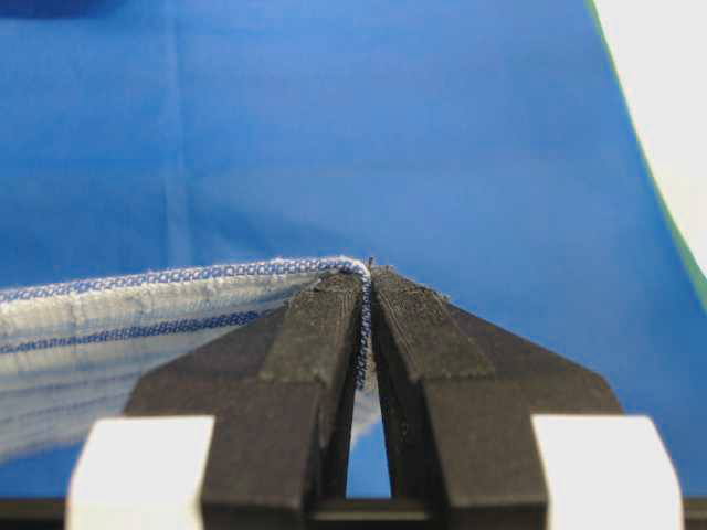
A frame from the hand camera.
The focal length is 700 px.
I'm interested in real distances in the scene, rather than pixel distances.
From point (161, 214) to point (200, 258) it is 3.0 cm.
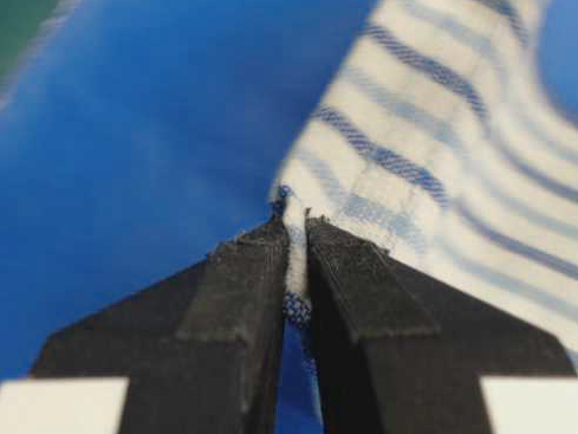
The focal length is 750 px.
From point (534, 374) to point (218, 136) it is 19.4 cm.
